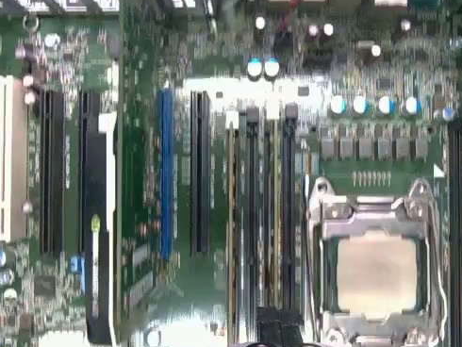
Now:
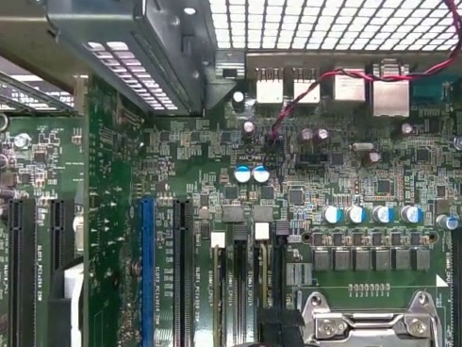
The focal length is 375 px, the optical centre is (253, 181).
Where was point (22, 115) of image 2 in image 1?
[52, 17]
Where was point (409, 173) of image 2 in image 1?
[408, 71]
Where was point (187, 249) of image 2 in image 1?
[203, 138]
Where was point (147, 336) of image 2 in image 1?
[166, 219]
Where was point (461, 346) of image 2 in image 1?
[457, 230]
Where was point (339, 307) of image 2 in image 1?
[344, 192]
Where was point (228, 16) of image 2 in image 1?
out of view
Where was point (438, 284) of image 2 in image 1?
[436, 174]
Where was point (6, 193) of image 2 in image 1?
[37, 86]
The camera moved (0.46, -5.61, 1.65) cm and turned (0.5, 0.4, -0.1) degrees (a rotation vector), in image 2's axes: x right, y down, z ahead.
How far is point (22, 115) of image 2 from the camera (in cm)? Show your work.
Match in image 1: (52, 17)
Lens distortion: small
Without the rotation = (52, 17) rotated by (-0.5, -0.4, 0.1) degrees = (50, 20)
Disparity in y = 20 - 115 = -95 px
Pixels from centre = 20 - 181 = -161 px
Depth = (focal length * move down - pixels from centre * move ahead) / disparity = (375 * (-5.61) - (-161) * 1.65) / (-95) = (-2103.75 - (-265.65)) / (-95) = -1838.1 / (-95) = 19.3 cm
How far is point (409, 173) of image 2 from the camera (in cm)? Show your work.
Match in image 1: (408, 71)
Lens distortion: small
Without the rotation = (408, 71) rotated by (-0.5, -0.4, 0.1) degrees = (405, 75)
Disparity in y = 75 - 173 = -98 px
Pixels from centre = 75 - 181 = -106 px
Depth = (focal length * move down - pixels from centre * move ahead) / disparity = (375 * (-5.61) - (-106) * 1.65) / (-98) = (-2103.75 - (-174.9)) / (-98) = -1928.85 / (-98) = 19.7 cm
